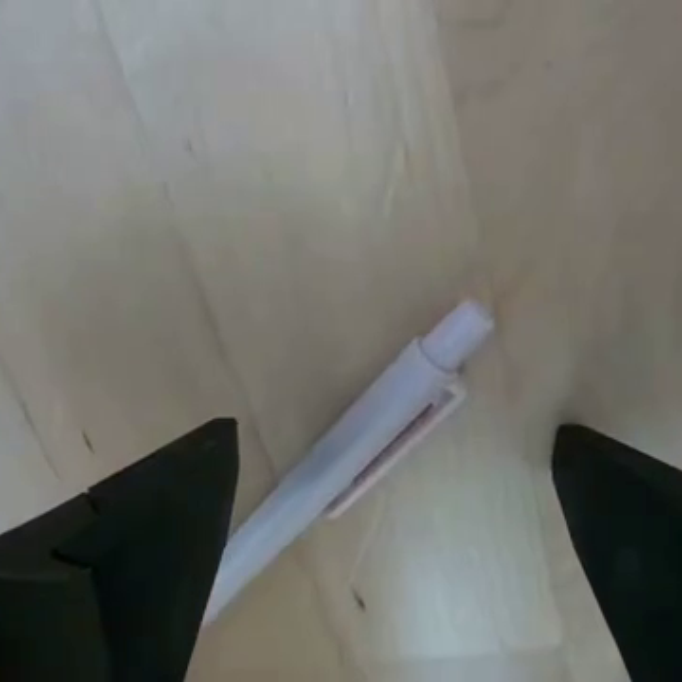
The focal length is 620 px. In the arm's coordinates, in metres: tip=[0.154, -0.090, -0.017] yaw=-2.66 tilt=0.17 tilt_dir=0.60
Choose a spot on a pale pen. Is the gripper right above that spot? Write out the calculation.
Pale pen: pixel (377, 446)
Where the gripper would land: (401, 454)
Gap right in the image ≈ -0.004 m
Gap up in the image ≈ 0.003 m
Image right, in the arm's axes = (cos(yaw), sin(yaw)) = (cos(-2.66), sin(-2.66)) = (-0.886, -0.463)
Image up, in the arm's axes = (-sin(yaw), cos(yaw)) = (0.463, -0.886)
Move = gap right × image right + gap up × image up = -0.004 × (-0.886, -0.463) + 0.003 × (0.463, -0.886) = (0.005, -0.001) m
Target = tip + move = (0.154, -0.090) + (0.005, -0.001) = (0.159, -0.091) m
Distance to move = √(0.005² + (-0.001)²) = 0.005 m
Lined up (within 0.02 m)? 0.005 < 0.02, so yes
